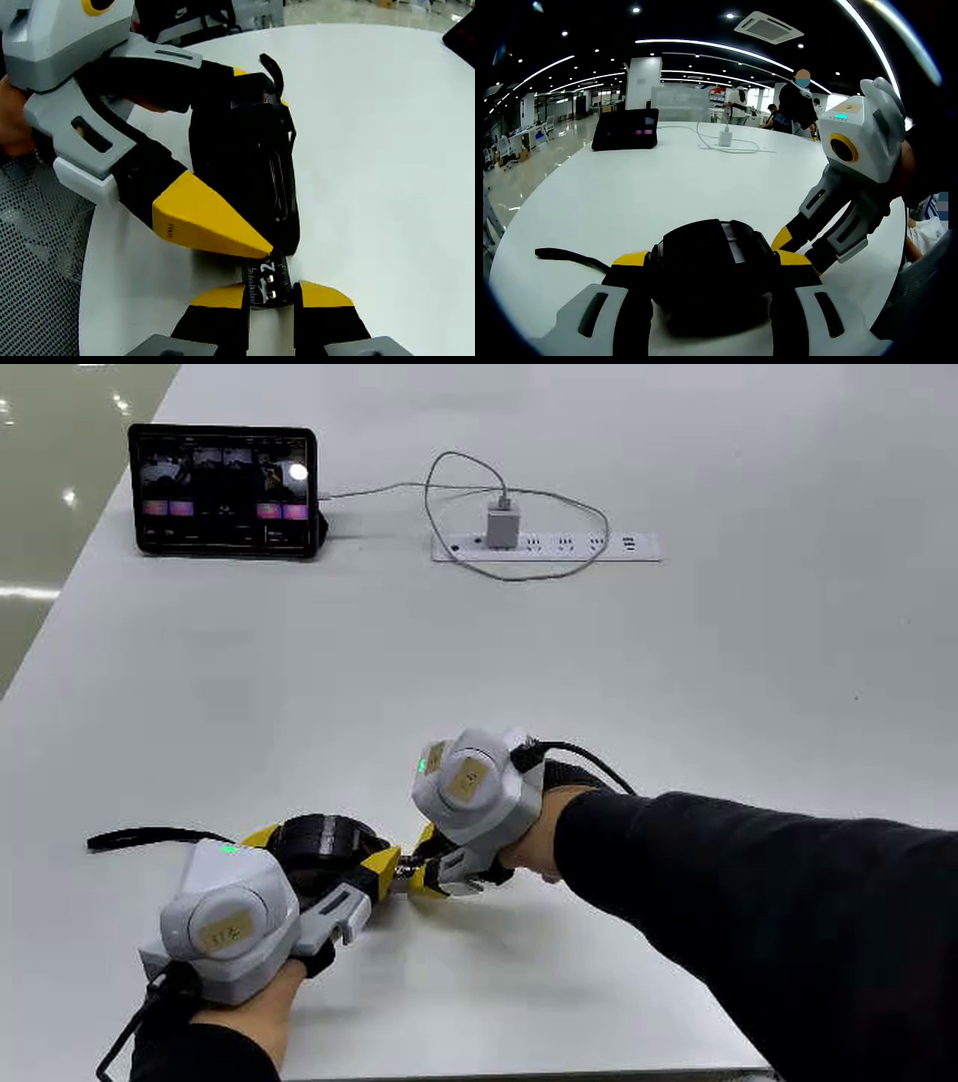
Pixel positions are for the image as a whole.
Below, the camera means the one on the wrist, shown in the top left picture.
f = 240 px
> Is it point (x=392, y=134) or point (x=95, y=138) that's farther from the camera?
Probably point (x=392, y=134).
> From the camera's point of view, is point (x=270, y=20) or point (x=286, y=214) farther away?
Point (x=270, y=20).
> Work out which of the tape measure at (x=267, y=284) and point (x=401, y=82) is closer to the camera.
That's the tape measure at (x=267, y=284).
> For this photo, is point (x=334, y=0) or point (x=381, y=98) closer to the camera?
Point (x=381, y=98), it seems.
